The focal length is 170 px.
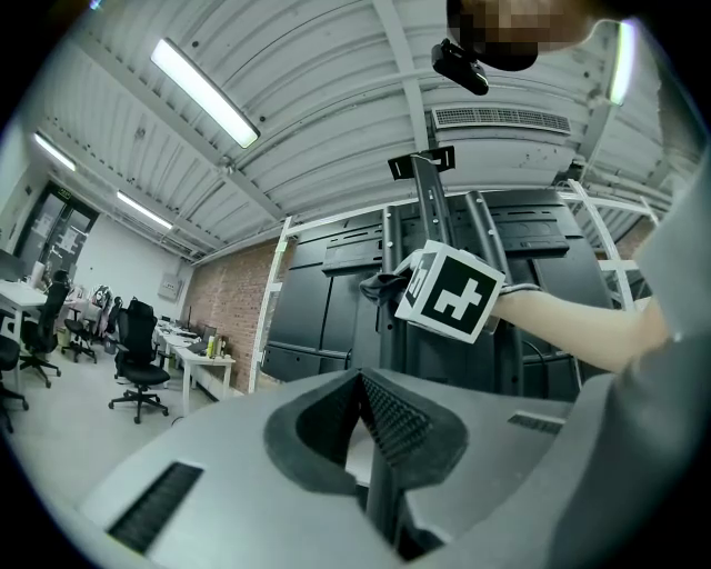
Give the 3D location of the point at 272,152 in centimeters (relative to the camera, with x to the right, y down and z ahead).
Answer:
(-88.7, -143.9, 141.7)

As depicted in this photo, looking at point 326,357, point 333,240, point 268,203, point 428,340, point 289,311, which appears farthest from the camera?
point 268,203

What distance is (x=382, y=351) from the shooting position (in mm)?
294

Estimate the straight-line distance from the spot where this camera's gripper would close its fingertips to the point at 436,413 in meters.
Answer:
0.063

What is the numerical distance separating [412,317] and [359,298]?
1.124 ft

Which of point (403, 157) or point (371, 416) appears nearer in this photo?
point (371, 416)

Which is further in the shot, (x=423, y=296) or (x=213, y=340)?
(x=213, y=340)

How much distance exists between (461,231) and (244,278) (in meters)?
2.770

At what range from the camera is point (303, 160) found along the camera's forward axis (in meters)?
1.532

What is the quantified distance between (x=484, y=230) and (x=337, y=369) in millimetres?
474

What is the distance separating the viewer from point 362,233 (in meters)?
0.477

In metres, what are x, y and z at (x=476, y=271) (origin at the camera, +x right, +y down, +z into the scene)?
(0.095, -0.012, 0.115)

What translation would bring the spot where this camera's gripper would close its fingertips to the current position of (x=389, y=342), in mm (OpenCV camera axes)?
(53, 48, 181)

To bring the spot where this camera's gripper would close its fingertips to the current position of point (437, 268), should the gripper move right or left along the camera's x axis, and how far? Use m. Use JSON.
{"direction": "right", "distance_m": 0.054}

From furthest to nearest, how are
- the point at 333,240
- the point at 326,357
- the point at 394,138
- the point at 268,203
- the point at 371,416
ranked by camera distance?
the point at 268,203 → the point at 394,138 → the point at 333,240 → the point at 326,357 → the point at 371,416

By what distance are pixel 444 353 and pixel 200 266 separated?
5.393m

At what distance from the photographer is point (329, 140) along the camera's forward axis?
4.316 feet

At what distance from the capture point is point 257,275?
2.205 m

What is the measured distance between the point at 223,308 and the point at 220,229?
164.0 cm

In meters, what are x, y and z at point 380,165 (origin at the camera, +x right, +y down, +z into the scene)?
(0.263, -1.272, 1.525)

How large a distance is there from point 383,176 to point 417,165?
1421mm

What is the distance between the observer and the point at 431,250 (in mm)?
143

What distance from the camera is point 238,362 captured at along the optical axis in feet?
5.792

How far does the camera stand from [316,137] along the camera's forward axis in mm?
1283

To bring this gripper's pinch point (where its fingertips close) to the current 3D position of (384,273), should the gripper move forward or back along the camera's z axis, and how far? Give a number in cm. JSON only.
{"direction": "forward", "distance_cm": 15.0}

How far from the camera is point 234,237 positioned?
2966 mm

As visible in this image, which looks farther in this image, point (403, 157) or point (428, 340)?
point (403, 157)
